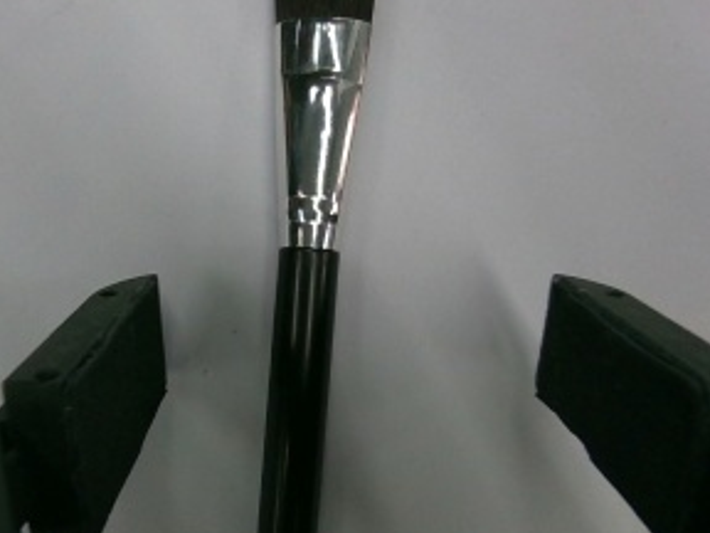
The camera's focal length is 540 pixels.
* **distance from camera to the surface at (274,322):** 10.3 cm
* **distance from camera to the metal ferrule at (314,127):** 10.4 cm
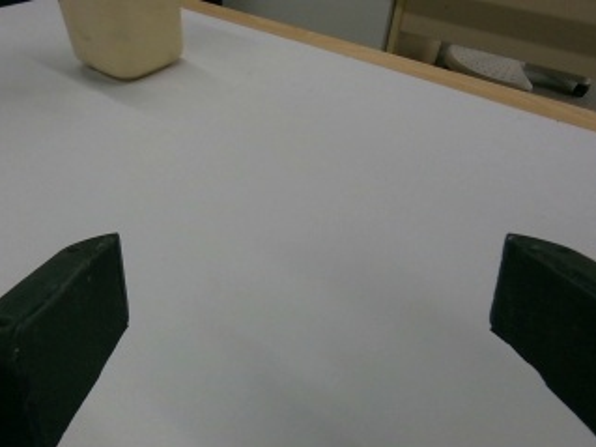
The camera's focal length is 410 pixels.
* **distance from camera to the cup at (126,38):** 32.2 cm
* **distance from camera to the surface at (71,238):** 21.1 cm
